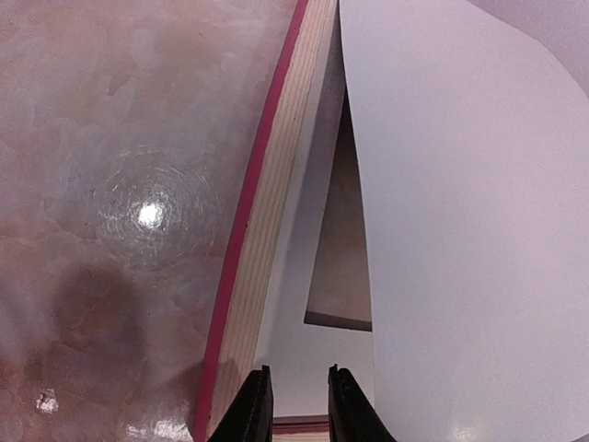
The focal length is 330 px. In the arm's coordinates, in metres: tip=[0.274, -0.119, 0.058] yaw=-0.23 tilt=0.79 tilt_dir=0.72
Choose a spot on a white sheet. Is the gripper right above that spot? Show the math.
White sheet: at (471, 119)
Spot straight below the gripper: (257, 360)
Gap right in the picture ≈ 0.118 m
Gap up in the picture ≈ 0.118 m
Picture right, in the arm's axes = (cos(yaw), sin(yaw)) = (cos(-0.23), sin(-0.23)) = (0.974, -0.228)
Picture up, in the arm's axes = (-sin(yaw), cos(yaw)) = (0.228, 0.974)
Move = gap right × picture right + gap up × picture up = 0.118 × (0.974, -0.228) + 0.118 × (0.228, 0.974) = (0.142, 0.088) m
Target = tip + move = (0.274, -0.119) + (0.142, 0.088) = (0.416, -0.031) m
Distance to move = √(0.142² + 0.088²) = 0.167 m
Lined up (within 0.02 m)? 0.167 ≥ 0.02, so no
